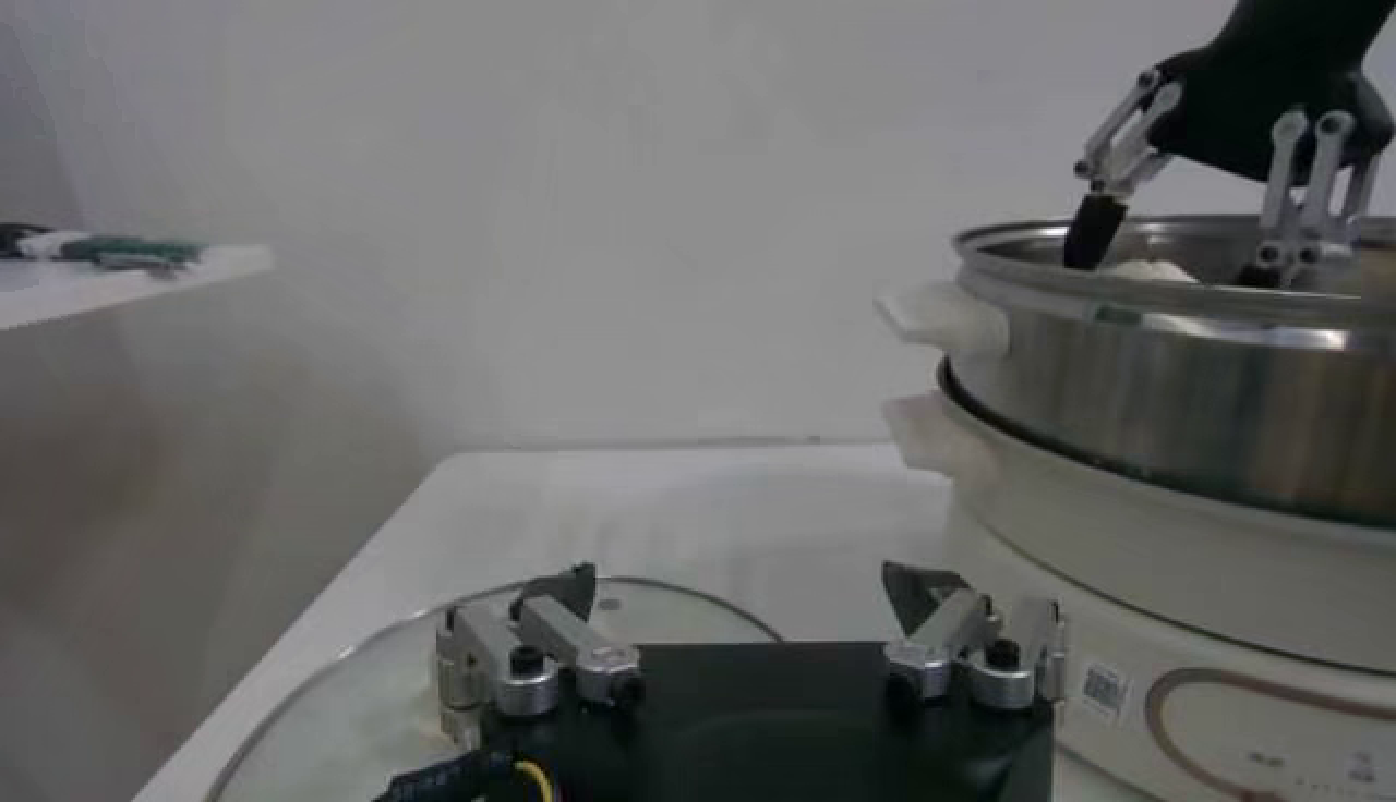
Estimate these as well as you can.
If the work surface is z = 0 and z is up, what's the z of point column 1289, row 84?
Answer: 28.5cm
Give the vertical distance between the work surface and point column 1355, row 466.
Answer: 16.9cm
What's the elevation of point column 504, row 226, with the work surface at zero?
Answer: 20.9cm
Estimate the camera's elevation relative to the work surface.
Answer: 26.4cm
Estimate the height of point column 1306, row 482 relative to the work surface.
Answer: 16.1cm
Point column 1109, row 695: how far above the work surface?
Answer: 5.2cm
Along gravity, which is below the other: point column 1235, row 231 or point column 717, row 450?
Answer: point column 717, row 450
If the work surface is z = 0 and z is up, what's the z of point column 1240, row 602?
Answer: 11.0cm
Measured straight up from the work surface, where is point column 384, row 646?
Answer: 0.0cm
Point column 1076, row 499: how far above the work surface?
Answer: 13.1cm
